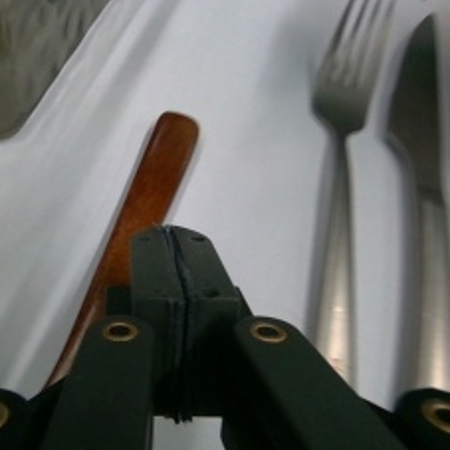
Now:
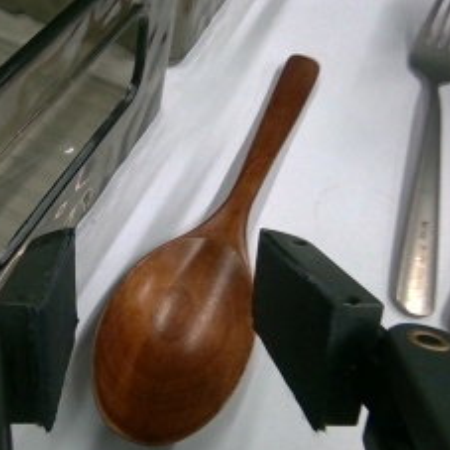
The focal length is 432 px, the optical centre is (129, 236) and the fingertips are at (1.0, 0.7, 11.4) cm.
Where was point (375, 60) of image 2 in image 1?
[270, 107]
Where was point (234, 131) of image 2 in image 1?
[84, 238]
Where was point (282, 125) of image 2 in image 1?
[144, 226]
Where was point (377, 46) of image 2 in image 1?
[273, 87]
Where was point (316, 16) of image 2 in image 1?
[198, 51]
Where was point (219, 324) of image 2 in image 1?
out of view
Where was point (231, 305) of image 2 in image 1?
out of view
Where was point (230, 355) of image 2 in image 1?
out of view
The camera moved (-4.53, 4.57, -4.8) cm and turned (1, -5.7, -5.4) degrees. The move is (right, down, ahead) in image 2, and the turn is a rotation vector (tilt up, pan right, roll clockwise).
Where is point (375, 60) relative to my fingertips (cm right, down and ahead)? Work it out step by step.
Match in image 1: (270, 107)
Lens distortion: small
With the camera's turn undone = (270, 107) rotated by (-1, 5.7, 5.4) degrees = (330, 127)
Parallax in y = 127 − 60 = 67 px
Pixels from centre = 127 − 236 = -109 px
Depth = (focal length × move down − pixels from centre × move ahead) ÷ parallax = (432 × 4.57 − (-109) × (-4.8)) ÷ 67 = (1974.24 − 523.2) ÷ 67 = 1451.04 ÷ 67 = 21.7 cm
Right of the camera ≈ 12.6 cm
Down from the camera ≈ -8.9 cm
Offset = (right, down, depth) − fingertips = (12.6, -8.9, 21.7) − (1.0, 0.7, 11.4) = (11.6, -9.6, 10.3) cm
Is that point where the fingertips would close? no
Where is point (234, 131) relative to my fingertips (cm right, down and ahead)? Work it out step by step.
Match in image 1: (84, 238)
Lens distortion: small
With the camera's turn undone = (84, 238) rotated by (-1, 5.7, 5.4) degrees = (127, 243)
Parallax in y = 243 − 131 = 112 px
Pixels from centre = 243 − 236 = 7 px
Depth = (focal length × move down − pixels from centre × move ahead) ÷ parallax = (432 × 4.57 − 7 × (-4.8)) ÷ 112 = (1974.24 − (-33.6)) ÷ 112 = 2007.84 ÷ 112 = 17.9 cm
Right of the camera = (x − centre x) × depth ÷ focal length = (234 − 129) × 17.9 ÷ 432 = 4.4 cm
Down from the camera = (y − centre y) × depth ÷ focal length = (131 − 236) × 17.9 ÷ 432 = -4.4 cm
Offset = (right, down, depth) − fingertips = (4.4, -4.4, 17.9) − (1.0, 0.7, 11.4) = (3.4, -5.1, 6.5) cm
Is that point where the fingertips would close? no
